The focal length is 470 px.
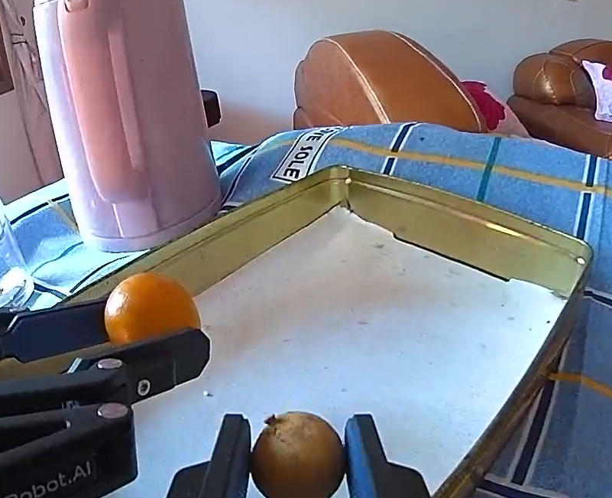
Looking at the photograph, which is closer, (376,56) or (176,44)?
(176,44)

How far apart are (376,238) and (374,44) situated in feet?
3.734

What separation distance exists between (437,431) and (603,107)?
90.84 inches

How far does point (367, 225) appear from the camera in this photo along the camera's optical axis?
1.141ft

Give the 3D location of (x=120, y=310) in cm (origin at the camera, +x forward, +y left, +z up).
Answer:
(16.3, 6.8, -2.2)

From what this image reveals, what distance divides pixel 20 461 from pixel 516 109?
101.64 inches

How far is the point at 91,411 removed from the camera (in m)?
0.092

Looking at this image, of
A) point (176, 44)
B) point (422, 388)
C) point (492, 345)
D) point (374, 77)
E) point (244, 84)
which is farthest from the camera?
point (244, 84)

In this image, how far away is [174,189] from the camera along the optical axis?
369mm

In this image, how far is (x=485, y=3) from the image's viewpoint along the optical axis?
2169 millimetres

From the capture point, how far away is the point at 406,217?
0.323 metres

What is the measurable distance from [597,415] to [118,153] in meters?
0.314

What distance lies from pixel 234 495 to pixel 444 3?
8.534 feet

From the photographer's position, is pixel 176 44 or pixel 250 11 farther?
pixel 250 11

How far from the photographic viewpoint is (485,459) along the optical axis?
14.9cm

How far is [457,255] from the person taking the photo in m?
0.302

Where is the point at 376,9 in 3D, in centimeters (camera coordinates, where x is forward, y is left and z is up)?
(217.9, -36.1, 124.0)

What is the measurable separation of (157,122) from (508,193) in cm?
26.4

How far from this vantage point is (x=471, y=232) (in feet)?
0.942

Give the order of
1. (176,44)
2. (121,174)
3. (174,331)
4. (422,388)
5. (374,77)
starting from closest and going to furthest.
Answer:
(174,331) → (422,388) → (121,174) → (176,44) → (374,77)

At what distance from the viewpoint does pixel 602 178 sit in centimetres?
28.9

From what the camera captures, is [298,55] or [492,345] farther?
[298,55]

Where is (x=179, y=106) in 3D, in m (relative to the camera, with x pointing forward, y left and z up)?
(0.355, 0.099, 0.116)
